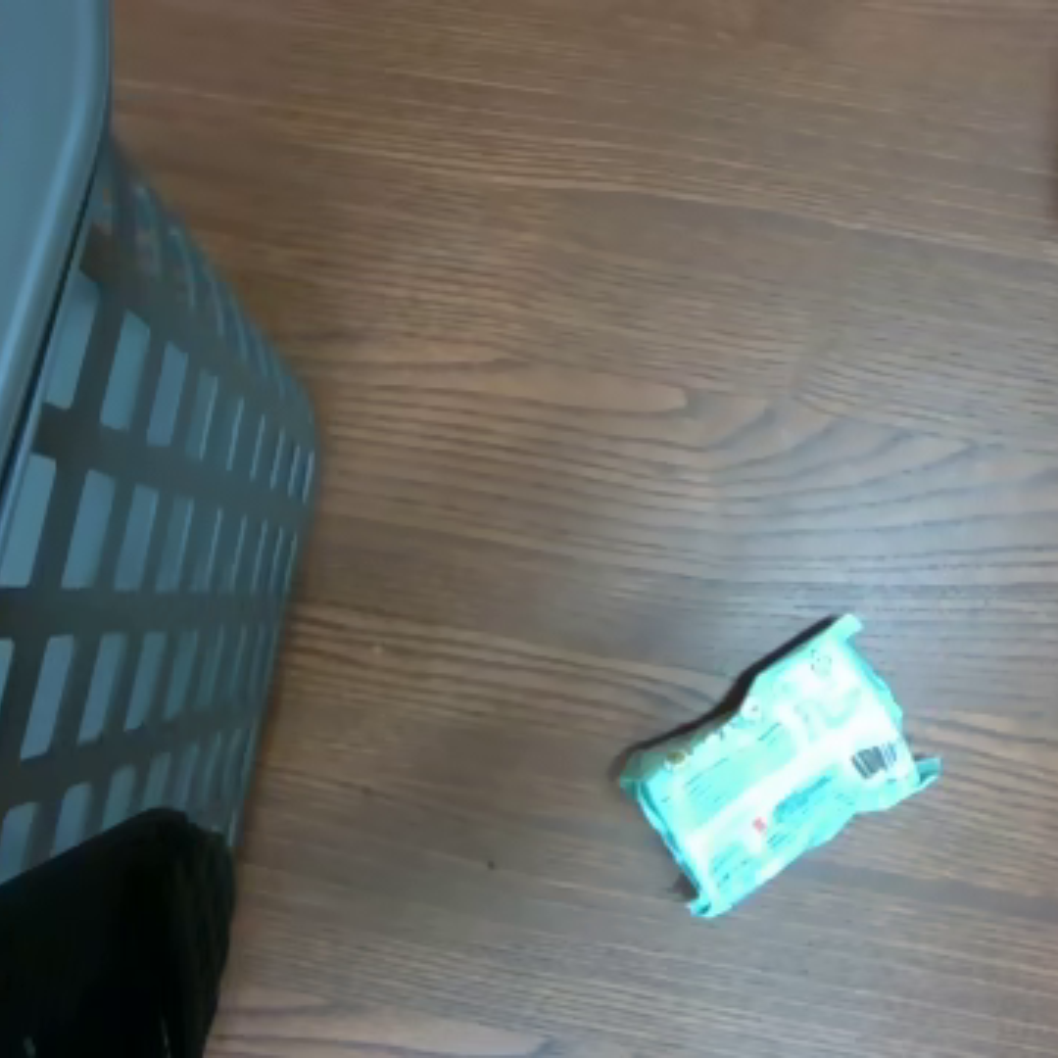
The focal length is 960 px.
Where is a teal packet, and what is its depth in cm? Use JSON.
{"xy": [747, 789], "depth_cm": 38.3}
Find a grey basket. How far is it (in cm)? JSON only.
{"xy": [101, 524], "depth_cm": 20.7}
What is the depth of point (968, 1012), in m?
0.407
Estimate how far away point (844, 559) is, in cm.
42.3
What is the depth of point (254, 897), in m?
0.400
